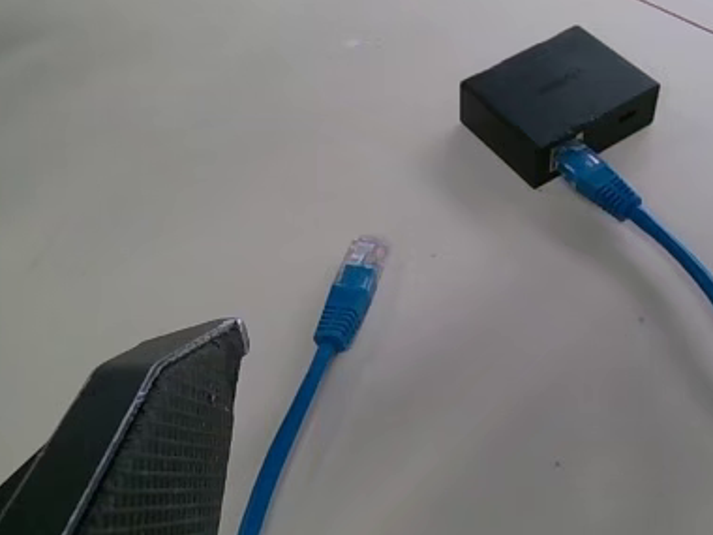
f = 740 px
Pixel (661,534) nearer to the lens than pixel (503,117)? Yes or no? Yes
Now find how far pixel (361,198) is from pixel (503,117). 52mm
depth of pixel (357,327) 205mm
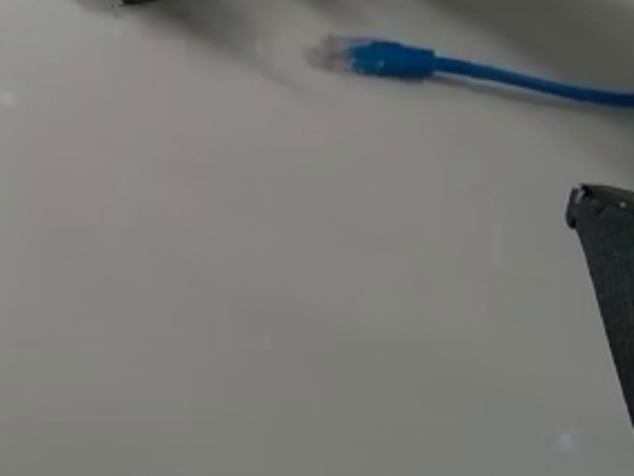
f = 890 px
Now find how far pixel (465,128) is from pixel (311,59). 55mm
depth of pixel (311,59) 296mm
